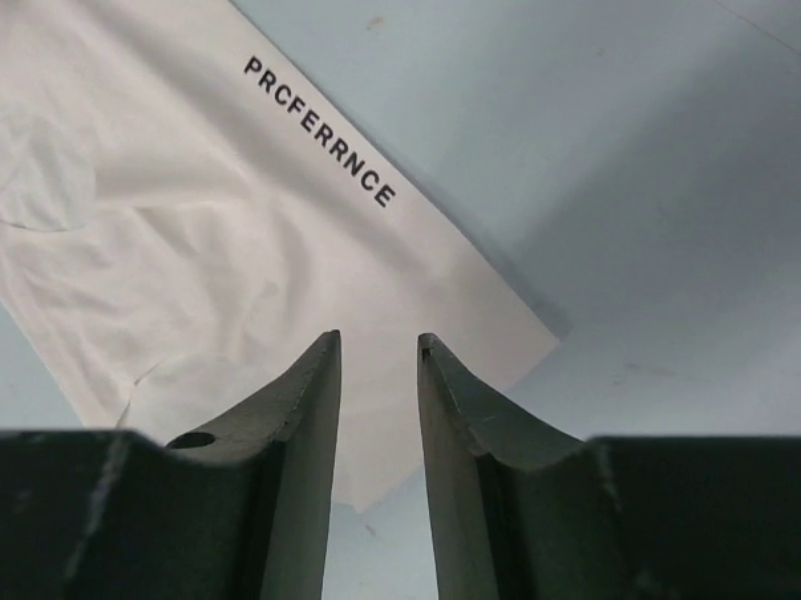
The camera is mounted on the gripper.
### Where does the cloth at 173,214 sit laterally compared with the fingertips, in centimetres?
About 9.3 centimetres to the left.

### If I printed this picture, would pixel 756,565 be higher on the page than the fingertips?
No.

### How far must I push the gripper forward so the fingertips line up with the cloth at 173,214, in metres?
Around 0.091 metres forward.

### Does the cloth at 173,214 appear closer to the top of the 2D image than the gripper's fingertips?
Yes.

